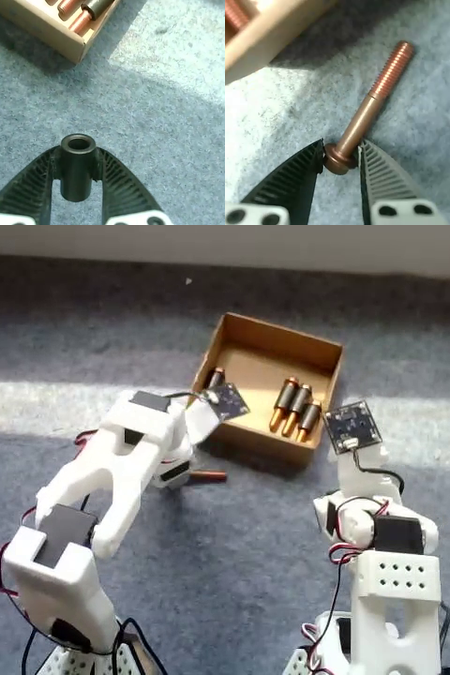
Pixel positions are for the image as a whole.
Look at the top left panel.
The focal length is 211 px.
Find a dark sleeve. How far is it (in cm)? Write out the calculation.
Pixel: (76, 169)
Edge pixels: (54, 167), (101, 167)
Size in the image = 101 - 54 = 47 px
Physical size ≈ 2.4 cm
Distance = focal length · physical size / size in the image = 211 · 2.4 / 47 = 10.8 cm
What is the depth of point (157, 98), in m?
0.20
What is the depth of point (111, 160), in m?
0.11
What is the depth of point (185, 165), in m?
0.21
